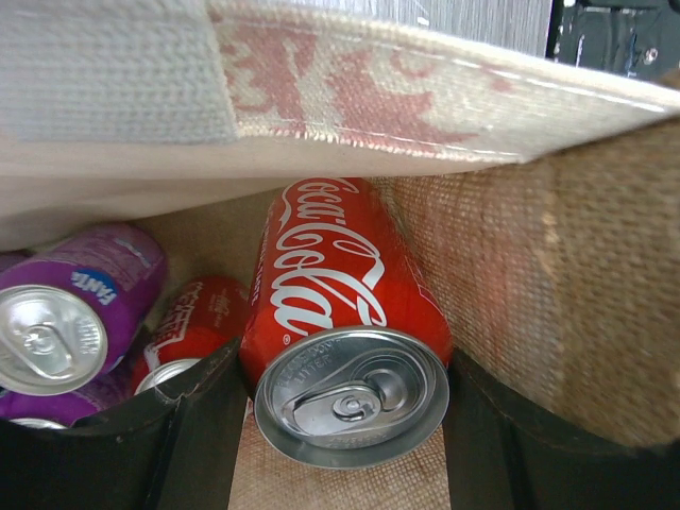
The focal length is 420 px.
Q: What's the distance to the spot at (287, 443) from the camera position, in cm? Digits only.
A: 4.3
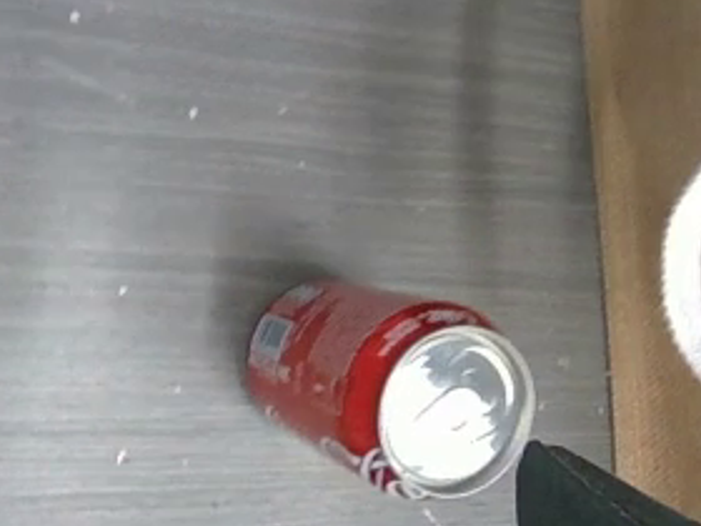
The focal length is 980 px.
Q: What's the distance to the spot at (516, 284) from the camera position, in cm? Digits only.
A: 44.8
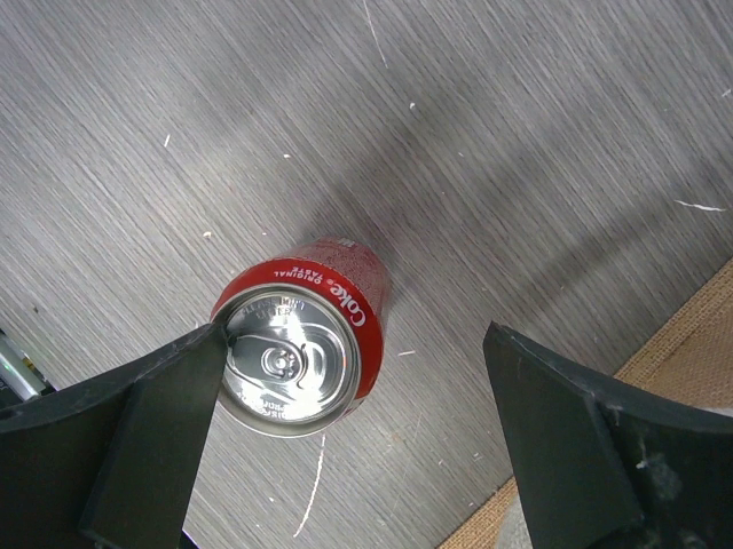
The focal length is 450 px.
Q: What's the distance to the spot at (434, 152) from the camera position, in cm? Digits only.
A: 24.0
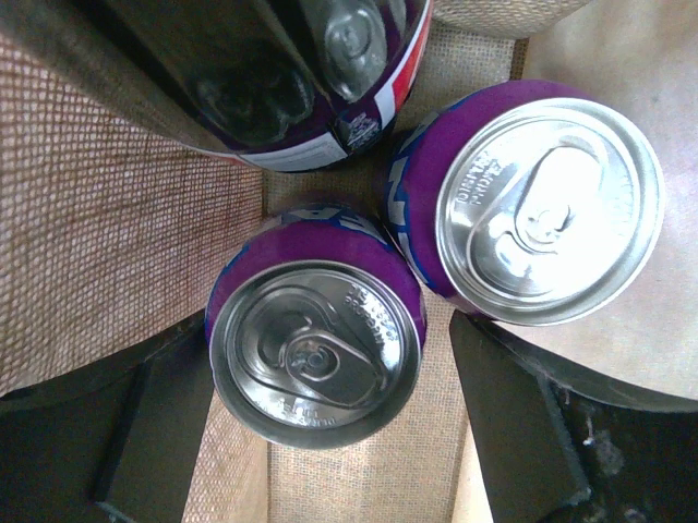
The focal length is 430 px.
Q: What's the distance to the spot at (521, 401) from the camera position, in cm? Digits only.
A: 9.2
